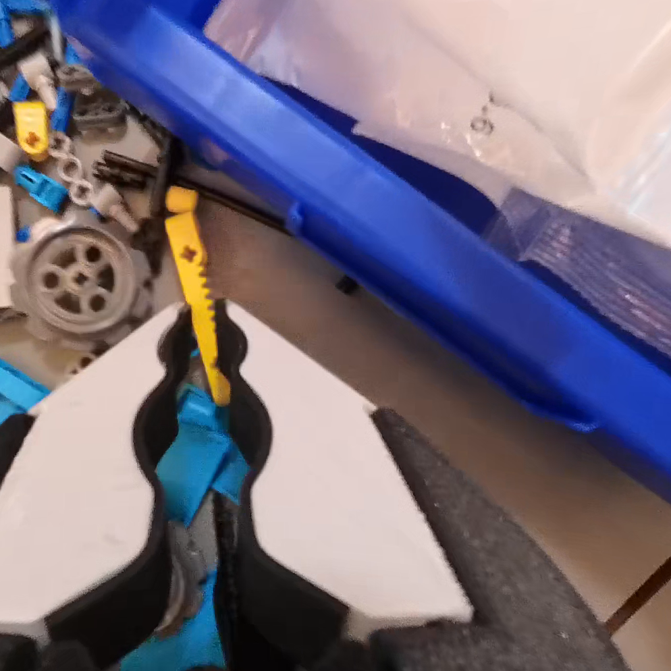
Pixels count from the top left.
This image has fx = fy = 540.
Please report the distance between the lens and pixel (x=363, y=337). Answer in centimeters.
17.1 centimeters.

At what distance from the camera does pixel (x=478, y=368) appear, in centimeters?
14.5 centimeters.

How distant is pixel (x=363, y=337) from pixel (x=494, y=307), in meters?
0.054 meters.

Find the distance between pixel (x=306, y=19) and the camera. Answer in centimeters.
13.6 centimeters.

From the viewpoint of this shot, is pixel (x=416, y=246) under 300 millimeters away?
Yep.

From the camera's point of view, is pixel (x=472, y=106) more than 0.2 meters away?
Nope.

